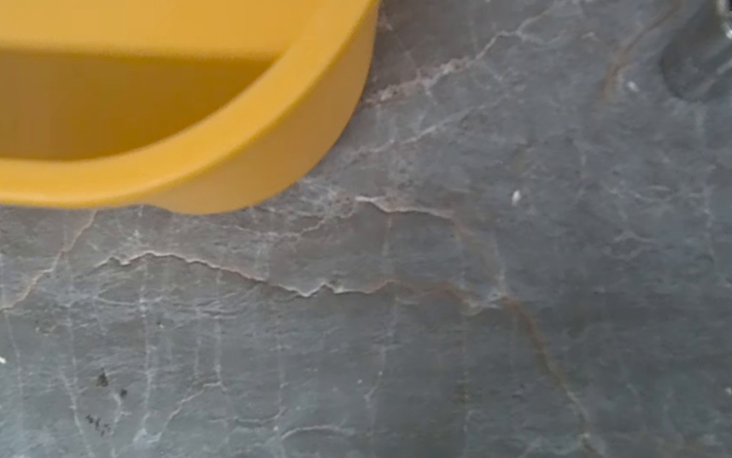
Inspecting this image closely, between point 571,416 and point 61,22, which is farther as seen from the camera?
point 61,22

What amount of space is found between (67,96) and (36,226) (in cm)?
3.3

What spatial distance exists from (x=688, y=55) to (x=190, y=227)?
0.121m

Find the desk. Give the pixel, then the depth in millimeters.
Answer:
(590, 413), 132 millimeters

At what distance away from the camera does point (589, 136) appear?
0.471ft

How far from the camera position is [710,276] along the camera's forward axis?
136 millimetres

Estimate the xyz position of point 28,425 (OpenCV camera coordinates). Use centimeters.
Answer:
(-9.0, 4.9, 14.2)

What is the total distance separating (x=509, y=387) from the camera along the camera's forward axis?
0.442 feet

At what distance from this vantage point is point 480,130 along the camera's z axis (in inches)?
5.74

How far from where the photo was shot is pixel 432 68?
149 mm

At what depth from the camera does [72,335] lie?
5.71 inches

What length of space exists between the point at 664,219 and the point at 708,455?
5.1 cm

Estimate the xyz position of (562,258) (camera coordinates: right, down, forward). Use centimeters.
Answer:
(4.6, 0.7, 13.9)

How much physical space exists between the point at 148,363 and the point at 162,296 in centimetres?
1.7

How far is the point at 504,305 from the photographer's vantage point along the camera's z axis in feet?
0.453

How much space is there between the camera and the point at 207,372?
0.141 metres
